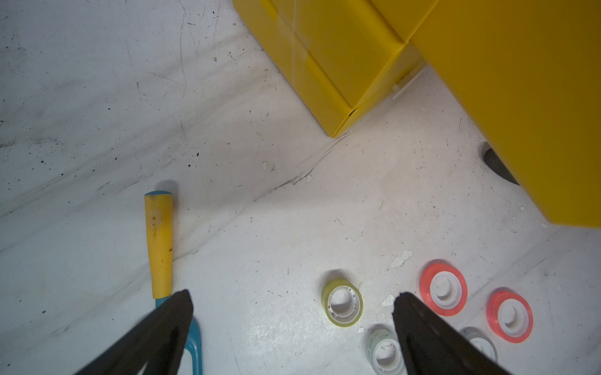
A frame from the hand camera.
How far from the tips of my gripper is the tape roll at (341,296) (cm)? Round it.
Measured from the fingertips, the tape roll at (341,296) is 17 centimeters away.
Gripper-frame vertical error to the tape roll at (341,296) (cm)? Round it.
The TCP, moving up or down in the end effector's frame to center on the tape roll at (341,296), needs to go 13 centimeters down.
